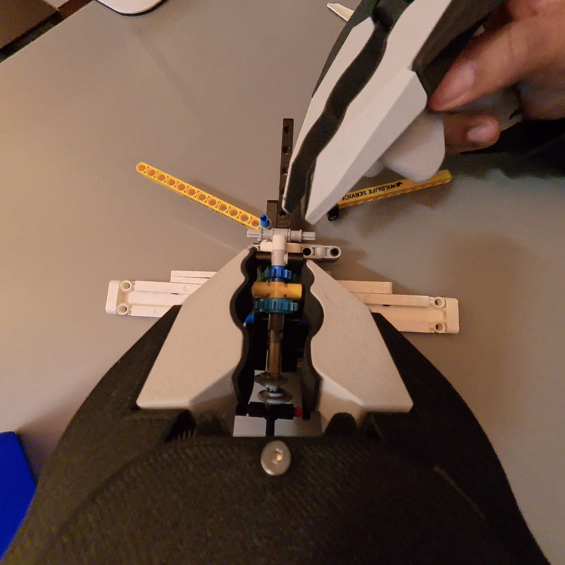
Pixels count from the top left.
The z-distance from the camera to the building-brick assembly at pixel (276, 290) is 12.4 cm.
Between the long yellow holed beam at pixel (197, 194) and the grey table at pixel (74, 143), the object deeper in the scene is the grey table.
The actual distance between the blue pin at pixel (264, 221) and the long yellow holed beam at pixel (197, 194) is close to 5.6 cm.
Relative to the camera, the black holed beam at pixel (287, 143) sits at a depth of 18.3 cm.
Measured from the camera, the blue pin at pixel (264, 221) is 14.6 cm away.
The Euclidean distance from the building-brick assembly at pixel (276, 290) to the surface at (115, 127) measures 22.6 cm.
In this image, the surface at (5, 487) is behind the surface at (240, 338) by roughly 5.4 cm.
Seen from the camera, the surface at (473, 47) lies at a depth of 10.5 cm.
